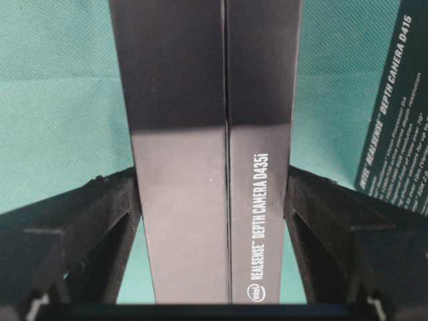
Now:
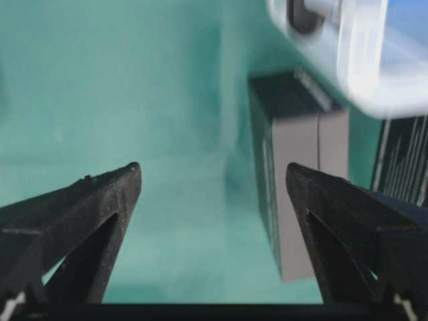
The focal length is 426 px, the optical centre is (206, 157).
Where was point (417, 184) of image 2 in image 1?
out of view
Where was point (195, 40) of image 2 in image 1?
out of view
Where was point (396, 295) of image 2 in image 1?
on the gripper
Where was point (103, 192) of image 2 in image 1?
on the gripper
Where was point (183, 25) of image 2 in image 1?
out of view
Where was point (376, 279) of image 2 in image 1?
on the gripper
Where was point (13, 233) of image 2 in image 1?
on the gripper
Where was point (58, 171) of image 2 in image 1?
out of view
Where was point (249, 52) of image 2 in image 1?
out of view
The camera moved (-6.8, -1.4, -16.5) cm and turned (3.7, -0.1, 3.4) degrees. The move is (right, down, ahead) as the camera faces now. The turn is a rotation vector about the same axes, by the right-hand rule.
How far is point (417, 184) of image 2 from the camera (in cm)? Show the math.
Match in image 1: out of view, so can't triangulate
Depth by eye ≈ 33.8 cm
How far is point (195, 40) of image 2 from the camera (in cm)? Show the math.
Match in image 1: out of view, so can't triangulate
Depth by eye ≈ 32.6 cm
